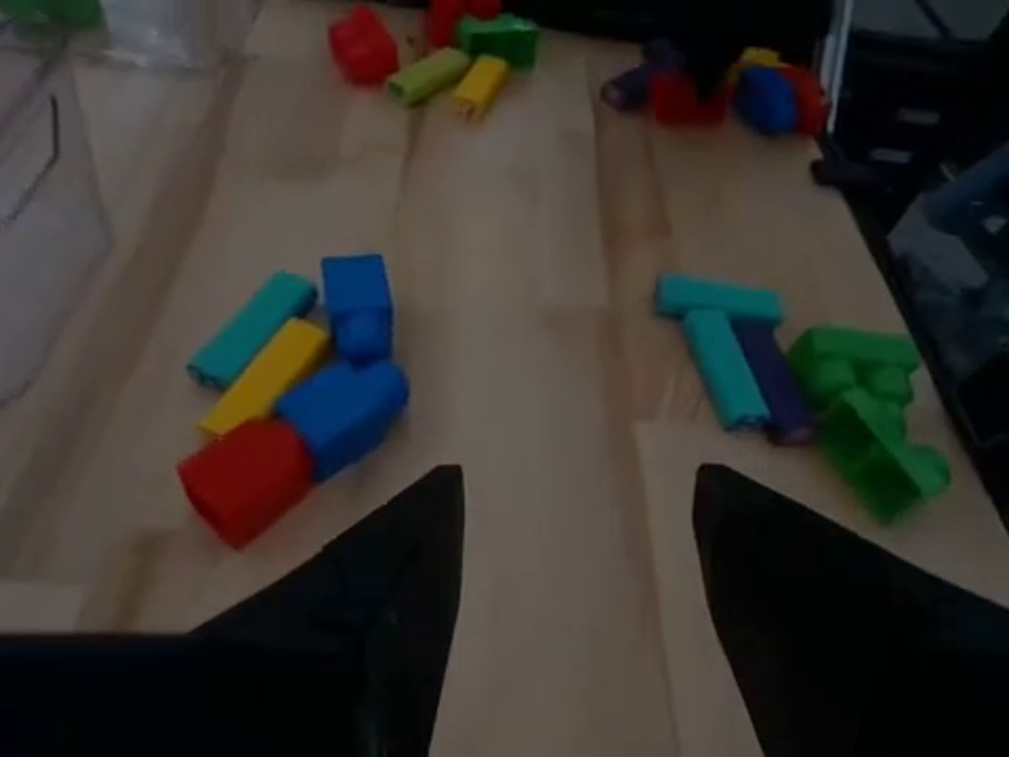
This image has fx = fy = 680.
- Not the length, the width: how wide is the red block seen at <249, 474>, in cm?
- 4.7 cm
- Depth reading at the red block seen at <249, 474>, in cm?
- 27.4 cm
